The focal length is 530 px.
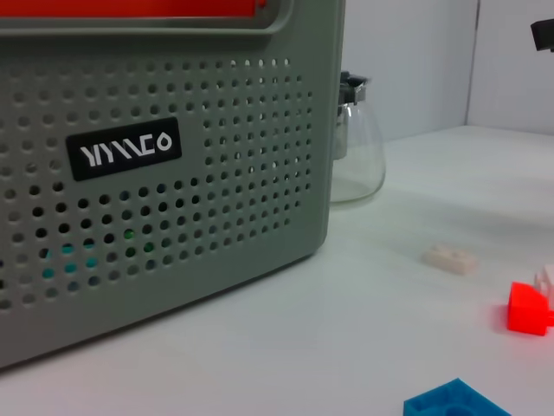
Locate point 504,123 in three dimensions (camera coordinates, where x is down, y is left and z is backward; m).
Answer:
(-0.149, -0.393, -0.900)

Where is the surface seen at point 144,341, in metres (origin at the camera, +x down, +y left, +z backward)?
(0.071, 0.069, -0.290)

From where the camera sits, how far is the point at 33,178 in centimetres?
23.9

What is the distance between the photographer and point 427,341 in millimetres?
291

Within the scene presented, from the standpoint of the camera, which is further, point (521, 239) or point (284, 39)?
point (521, 239)

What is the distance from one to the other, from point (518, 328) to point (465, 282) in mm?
64

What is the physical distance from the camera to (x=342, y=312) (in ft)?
1.05

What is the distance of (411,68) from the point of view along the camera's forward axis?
2.666ft

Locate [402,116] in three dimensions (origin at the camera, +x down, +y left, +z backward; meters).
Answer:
(-0.149, -0.204, -0.828)

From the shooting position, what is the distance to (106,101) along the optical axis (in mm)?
250

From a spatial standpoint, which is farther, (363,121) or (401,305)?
(363,121)

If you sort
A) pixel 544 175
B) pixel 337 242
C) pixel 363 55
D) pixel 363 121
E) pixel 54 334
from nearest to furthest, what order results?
pixel 54 334
pixel 337 242
pixel 363 121
pixel 544 175
pixel 363 55

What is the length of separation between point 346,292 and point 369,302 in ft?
0.06

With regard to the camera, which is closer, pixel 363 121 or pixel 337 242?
pixel 337 242

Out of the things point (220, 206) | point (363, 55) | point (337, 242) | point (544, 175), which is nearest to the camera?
point (220, 206)

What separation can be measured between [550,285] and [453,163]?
381 mm

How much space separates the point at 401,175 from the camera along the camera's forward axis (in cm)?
62.7

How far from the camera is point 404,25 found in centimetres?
77.7

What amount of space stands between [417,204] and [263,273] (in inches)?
9.04

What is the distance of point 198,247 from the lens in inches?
12.09

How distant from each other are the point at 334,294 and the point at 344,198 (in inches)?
7.43

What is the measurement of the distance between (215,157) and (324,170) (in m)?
0.10

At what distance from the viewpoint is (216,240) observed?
0.31 metres
